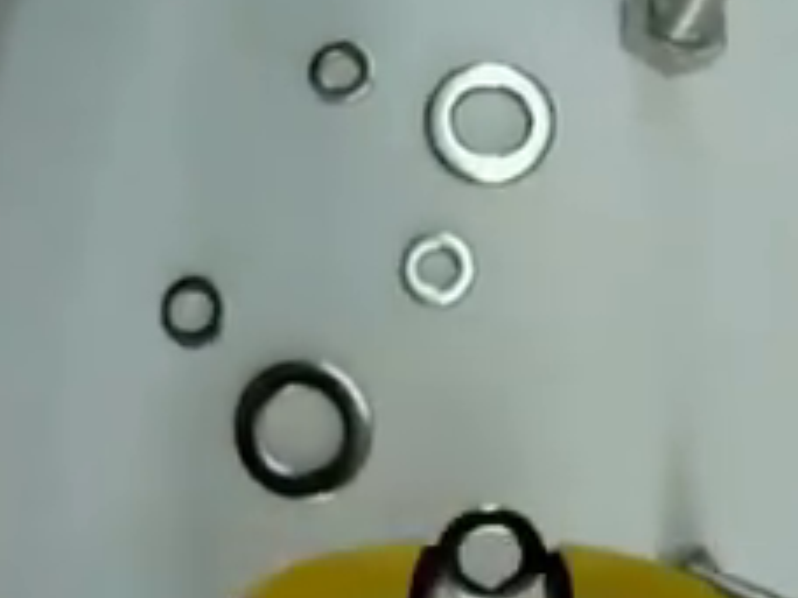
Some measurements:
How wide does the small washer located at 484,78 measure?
Best guess: 3.5 centimeters.

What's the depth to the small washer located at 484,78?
Somewhere near 20.9 centimeters.

